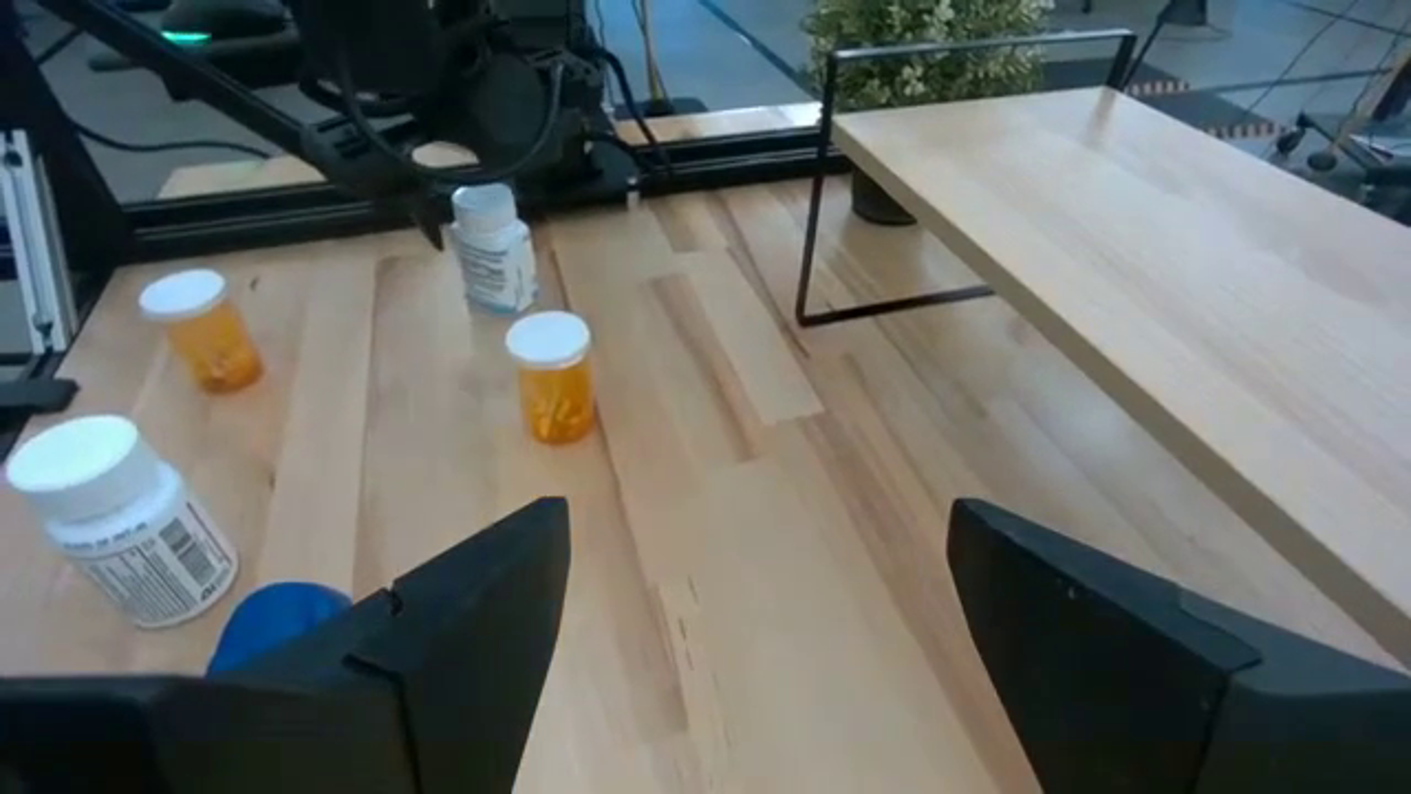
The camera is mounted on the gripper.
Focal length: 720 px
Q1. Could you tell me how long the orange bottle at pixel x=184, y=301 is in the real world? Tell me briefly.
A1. Around 7.5 cm, longest side.

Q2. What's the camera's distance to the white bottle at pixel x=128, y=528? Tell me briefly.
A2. About 29.0 cm.

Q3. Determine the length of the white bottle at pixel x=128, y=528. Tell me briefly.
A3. Looks like 10.0 cm.

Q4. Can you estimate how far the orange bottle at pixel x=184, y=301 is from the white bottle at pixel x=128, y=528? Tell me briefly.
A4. approx 17.4 cm

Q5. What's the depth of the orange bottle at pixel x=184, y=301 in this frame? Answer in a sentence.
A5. I'd estimate 40.9 cm.

